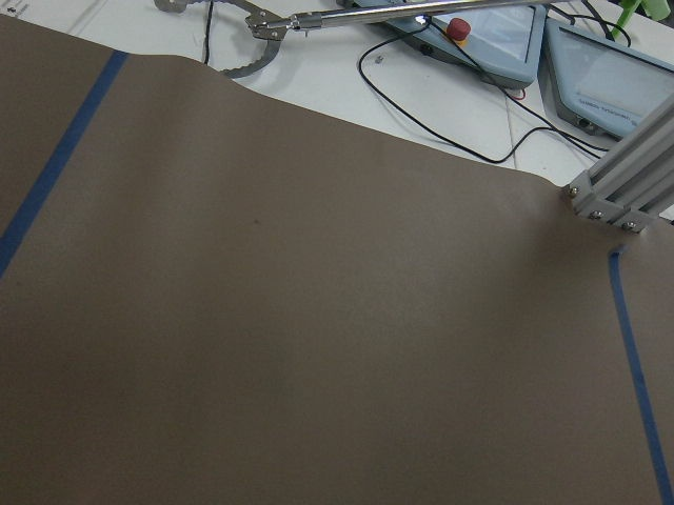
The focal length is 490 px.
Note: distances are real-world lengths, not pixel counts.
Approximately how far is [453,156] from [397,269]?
131 millimetres

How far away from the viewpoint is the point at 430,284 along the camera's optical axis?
32.3cm

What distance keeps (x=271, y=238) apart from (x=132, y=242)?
0.08 meters

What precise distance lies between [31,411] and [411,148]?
30.2 cm

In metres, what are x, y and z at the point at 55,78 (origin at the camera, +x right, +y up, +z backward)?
(-0.184, 0.115, -0.318)

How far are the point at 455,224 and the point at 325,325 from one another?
135mm

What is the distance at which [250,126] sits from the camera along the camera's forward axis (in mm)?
348

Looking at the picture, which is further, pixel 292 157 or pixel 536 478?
pixel 292 157

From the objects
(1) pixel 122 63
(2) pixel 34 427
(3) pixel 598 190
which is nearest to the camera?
(2) pixel 34 427

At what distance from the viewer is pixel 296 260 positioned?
0.30 metres

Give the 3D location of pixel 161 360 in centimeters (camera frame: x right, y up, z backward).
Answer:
(-8.8, -5.3, -24.7)

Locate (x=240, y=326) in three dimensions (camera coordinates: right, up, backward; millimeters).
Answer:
(-53, -40, -269)

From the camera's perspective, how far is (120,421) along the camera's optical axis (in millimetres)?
227

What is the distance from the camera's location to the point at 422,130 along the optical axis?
571 mm

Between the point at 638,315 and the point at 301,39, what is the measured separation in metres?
0.47

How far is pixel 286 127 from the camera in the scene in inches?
14.12

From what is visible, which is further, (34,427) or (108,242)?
(108,242)

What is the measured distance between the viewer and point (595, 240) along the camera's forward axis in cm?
39.4

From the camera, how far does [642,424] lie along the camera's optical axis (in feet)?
1.04

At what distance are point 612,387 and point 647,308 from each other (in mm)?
87

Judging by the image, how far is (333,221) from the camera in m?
0.33

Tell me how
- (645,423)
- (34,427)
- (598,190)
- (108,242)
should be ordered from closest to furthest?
(34,427) < (108,242) < (645,423) < (598,190)
